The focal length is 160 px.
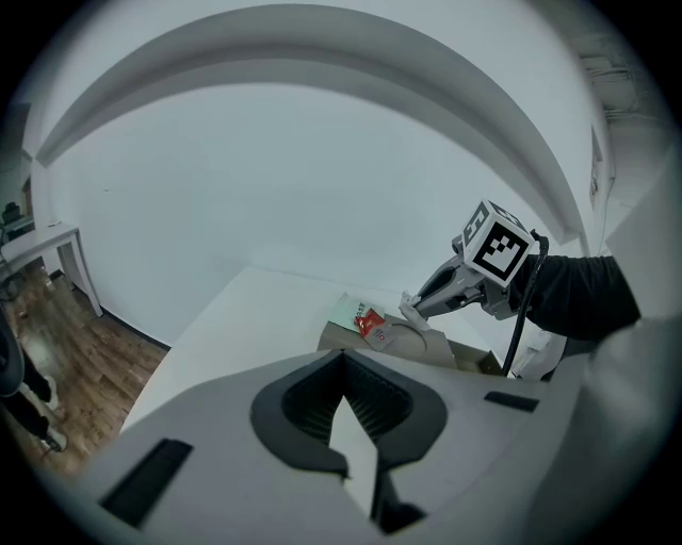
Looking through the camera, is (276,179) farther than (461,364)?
Yes

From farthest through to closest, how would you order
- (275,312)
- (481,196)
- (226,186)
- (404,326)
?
(481,196) > (226,186) > (275,312) > (404,326)

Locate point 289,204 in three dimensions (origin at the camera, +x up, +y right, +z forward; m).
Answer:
(0.191, -0.148, 0.423)

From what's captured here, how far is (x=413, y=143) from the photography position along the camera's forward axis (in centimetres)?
36.6

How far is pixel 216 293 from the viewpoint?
522 mm

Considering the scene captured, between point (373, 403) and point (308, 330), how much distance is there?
26.9cm

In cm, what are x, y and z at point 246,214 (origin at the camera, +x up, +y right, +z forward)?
(17.1, -28.0, 42.1)

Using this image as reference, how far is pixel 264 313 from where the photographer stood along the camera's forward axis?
1.074ft

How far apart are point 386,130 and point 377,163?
101mm

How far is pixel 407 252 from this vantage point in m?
0.513

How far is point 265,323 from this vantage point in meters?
0.306

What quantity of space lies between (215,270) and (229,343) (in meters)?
0.378

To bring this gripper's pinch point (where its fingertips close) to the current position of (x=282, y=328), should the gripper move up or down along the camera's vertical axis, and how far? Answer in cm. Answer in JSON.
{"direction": "down", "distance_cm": 6.1}

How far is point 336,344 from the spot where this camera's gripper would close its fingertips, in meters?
0.138

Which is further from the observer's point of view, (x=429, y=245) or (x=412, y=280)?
(x=412, y=280)

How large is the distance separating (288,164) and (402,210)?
35.2 cm

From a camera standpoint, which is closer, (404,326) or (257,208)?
(404,326)

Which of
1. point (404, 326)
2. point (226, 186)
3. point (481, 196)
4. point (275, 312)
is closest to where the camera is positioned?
point (404, 326)

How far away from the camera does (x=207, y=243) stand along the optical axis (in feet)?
1.453

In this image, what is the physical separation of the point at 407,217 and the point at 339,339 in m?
0.411

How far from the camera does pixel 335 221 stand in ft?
1.492

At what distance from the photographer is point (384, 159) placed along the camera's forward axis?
38.6 cm

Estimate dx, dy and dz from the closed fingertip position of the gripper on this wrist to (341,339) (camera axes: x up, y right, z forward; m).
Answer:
(-0.049, -0.008, 0.126)

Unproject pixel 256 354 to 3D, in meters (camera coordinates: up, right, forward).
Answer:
(-0.140, -0.144, 0.235)

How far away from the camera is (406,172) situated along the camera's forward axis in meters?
0.405

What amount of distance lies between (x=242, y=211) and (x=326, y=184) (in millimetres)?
259

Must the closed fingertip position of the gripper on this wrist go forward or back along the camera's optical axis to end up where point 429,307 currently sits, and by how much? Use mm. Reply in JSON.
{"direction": "forward", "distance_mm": 108}
